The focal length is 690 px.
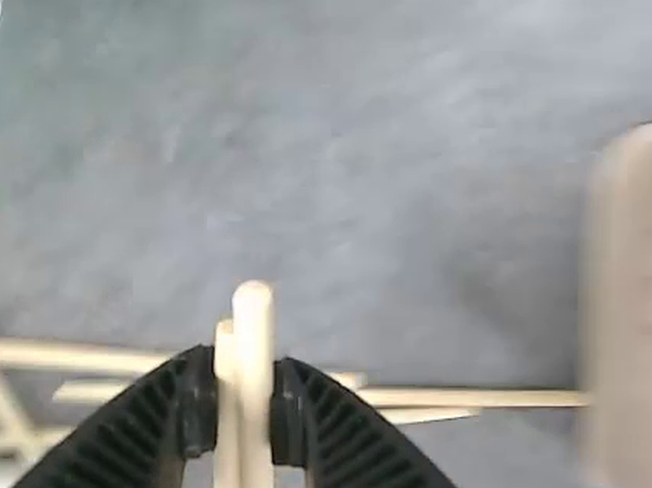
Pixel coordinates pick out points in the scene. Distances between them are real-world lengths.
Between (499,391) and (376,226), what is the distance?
8.3 centimetres

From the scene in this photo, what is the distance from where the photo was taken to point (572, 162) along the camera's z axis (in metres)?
0.249

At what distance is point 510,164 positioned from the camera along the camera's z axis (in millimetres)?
246

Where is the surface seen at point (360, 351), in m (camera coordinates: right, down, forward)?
(0.013, 0.040, 0.256)

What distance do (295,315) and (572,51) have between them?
5.08 inches

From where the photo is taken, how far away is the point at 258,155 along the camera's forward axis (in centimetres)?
23.1

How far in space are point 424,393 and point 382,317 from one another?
35 mm

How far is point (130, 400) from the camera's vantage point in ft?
0.363

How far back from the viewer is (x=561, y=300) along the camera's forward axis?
0.863 feet

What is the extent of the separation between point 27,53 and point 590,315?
21.5cm

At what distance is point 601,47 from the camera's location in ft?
0.783

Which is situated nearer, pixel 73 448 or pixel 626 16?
pixel 73 448

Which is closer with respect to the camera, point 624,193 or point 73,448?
point 73,448

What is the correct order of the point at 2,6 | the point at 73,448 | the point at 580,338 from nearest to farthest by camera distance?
the point at 73,448 → the point at 2,6 → the point at 580,338

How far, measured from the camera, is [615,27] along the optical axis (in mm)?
237

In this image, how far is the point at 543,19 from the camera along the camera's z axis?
0.233 meters

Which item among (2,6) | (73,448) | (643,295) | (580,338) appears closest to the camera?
(73,448)

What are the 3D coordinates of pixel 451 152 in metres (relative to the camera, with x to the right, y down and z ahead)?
(0.043, -0.031, 0.241)

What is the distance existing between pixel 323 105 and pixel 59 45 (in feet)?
0.276

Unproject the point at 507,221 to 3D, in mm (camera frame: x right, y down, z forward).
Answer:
(64, -8, 251)

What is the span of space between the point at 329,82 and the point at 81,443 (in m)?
0.158

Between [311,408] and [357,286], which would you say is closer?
[311,408]

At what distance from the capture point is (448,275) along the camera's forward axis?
25.4 cm
